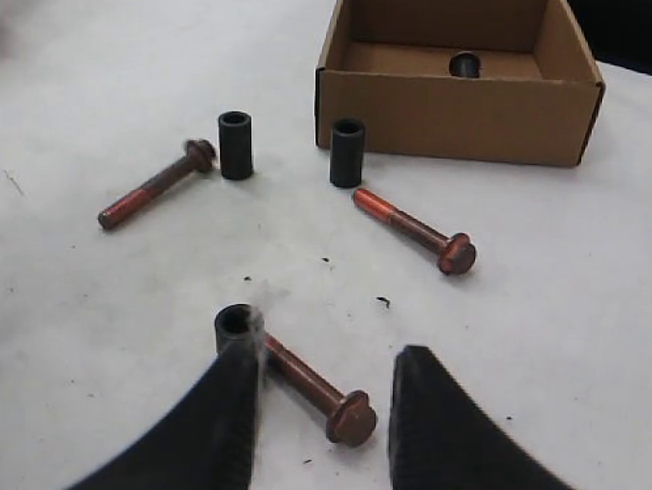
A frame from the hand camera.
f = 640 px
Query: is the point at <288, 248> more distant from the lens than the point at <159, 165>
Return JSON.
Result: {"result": false}
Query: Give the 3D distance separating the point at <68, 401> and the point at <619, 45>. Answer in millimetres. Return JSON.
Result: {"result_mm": 462}
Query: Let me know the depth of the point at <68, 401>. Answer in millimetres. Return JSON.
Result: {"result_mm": 230}
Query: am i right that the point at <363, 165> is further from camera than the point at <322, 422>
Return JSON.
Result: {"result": true}
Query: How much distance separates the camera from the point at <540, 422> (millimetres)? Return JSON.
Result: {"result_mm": 231}
